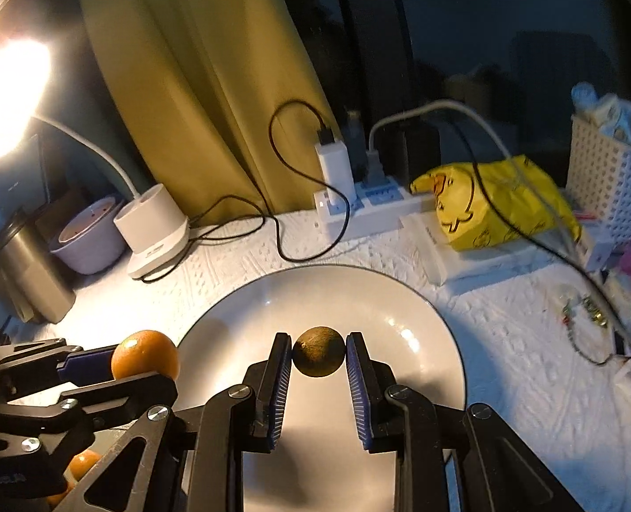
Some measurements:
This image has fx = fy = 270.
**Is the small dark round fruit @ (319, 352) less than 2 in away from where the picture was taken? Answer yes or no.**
No

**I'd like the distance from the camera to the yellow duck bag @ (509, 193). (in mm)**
161

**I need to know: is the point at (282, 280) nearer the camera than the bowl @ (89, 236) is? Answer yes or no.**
Yes

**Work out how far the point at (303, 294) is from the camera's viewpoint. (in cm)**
19.6

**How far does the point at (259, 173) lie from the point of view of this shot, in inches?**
12.4

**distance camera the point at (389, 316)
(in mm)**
165

